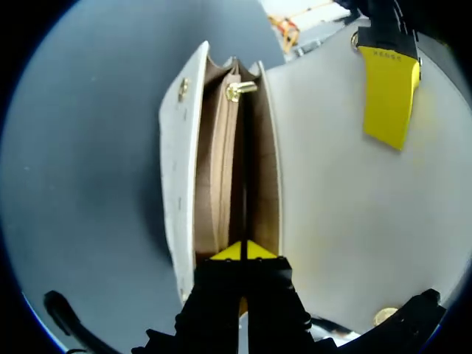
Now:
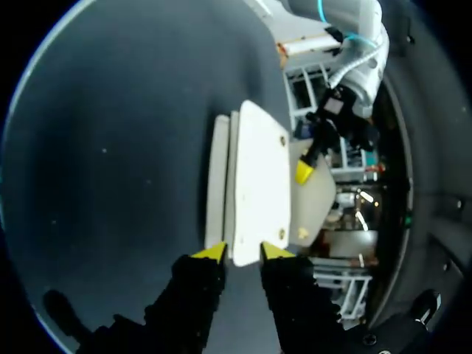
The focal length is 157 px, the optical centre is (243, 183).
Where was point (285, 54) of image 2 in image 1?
[296, 28]
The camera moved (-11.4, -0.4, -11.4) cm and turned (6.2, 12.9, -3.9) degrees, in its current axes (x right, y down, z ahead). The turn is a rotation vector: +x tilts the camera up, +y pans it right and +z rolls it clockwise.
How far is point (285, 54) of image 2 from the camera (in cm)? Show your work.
In image 1: (296, 28)
Lens distortion: too large to triangulate
Depth by eye ≈ 224.3 cm
